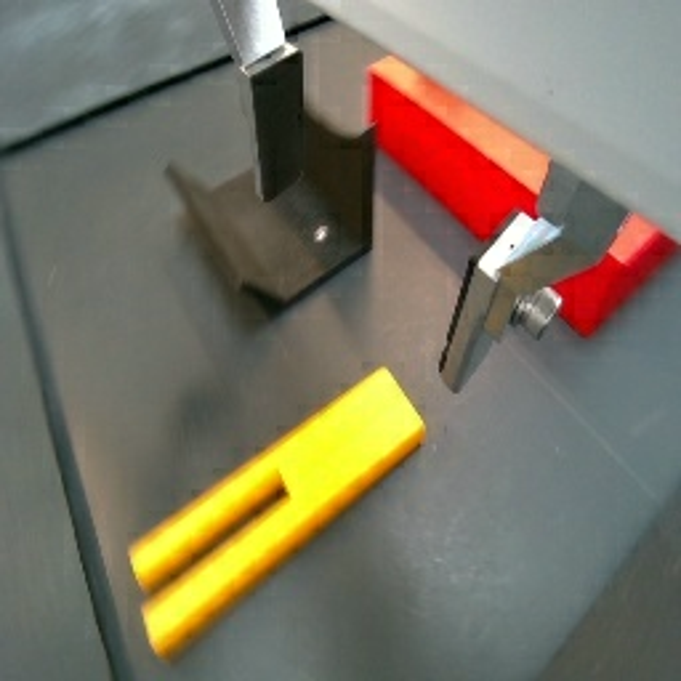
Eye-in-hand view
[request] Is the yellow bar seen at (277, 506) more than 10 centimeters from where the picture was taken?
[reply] Yes.
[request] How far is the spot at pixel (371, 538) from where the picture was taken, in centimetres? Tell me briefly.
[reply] Looks like 21.0 centimeters.
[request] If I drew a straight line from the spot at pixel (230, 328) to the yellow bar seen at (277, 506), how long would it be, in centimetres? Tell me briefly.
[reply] Estimated: 10.3 centimeters.
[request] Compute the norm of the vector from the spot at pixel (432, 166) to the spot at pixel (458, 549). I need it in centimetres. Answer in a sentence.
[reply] That's roughly 22.0 centimeters.
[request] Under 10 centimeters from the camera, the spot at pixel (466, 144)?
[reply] No.
